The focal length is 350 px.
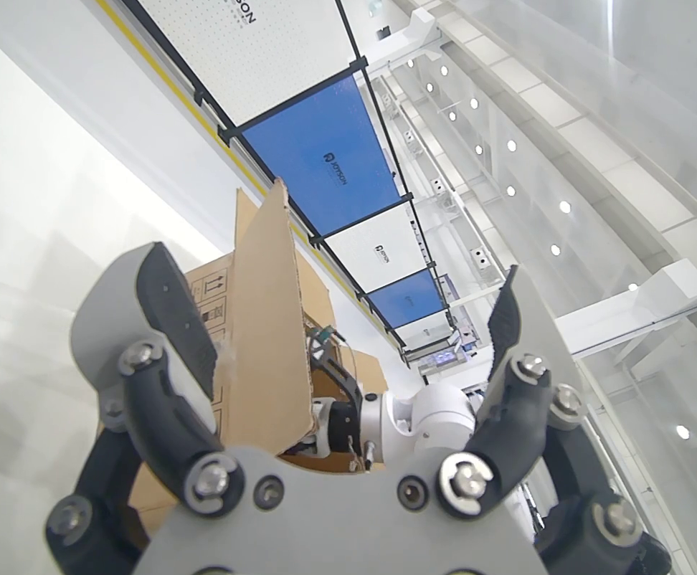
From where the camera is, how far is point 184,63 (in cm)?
195.0

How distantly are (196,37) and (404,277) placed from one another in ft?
11.13

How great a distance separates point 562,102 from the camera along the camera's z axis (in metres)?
7.67

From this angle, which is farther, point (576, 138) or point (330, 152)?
point (576, 138)

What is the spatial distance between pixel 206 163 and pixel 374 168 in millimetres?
1482

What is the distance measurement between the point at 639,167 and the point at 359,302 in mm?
6832

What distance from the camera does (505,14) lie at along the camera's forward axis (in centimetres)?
794.5

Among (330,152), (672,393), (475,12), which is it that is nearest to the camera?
(330,152)

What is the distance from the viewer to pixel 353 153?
9.136 feet

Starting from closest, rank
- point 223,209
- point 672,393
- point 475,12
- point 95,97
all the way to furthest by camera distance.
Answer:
point 95,97
point 223,209
point 672,393
point 475,12

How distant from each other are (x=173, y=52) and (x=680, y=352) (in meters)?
9.67

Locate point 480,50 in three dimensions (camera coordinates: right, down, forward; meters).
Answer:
(3.580, -6.419, 8.579)

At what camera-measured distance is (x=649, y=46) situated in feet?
18.38

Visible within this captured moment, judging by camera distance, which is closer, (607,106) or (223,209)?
(223,209)

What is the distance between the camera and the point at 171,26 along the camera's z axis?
1771 mm

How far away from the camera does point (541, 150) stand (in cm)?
828.2

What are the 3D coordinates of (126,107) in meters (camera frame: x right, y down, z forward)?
(-1.052, -0.848, 1.482)

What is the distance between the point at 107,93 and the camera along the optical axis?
1.38m

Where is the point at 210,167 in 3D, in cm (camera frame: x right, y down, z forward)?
(-87.6, -76.2, 207.9)

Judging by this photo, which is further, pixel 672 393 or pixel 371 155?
pixel 672 393

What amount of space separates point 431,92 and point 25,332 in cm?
1187.4

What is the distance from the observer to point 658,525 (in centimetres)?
693.2

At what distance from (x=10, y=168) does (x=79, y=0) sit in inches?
72.23
